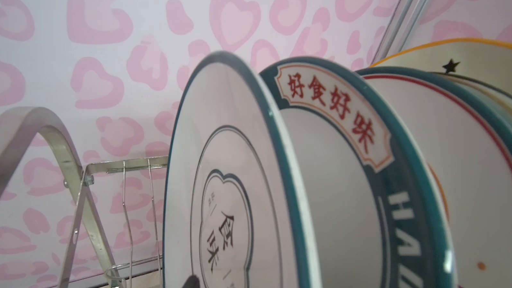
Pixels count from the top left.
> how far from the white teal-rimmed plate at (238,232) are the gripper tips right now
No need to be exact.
3 centimetres.
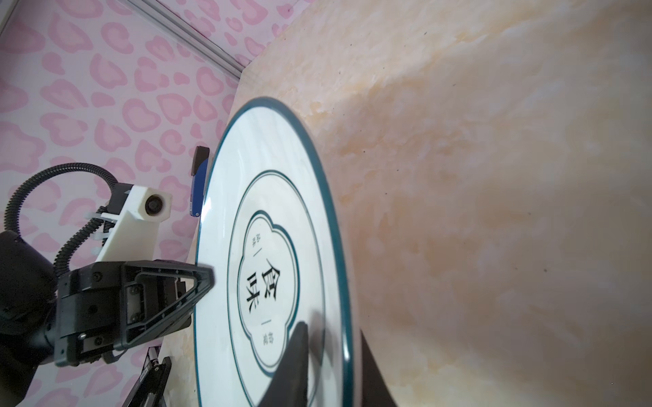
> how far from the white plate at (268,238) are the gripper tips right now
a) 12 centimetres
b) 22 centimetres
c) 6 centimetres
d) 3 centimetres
c)
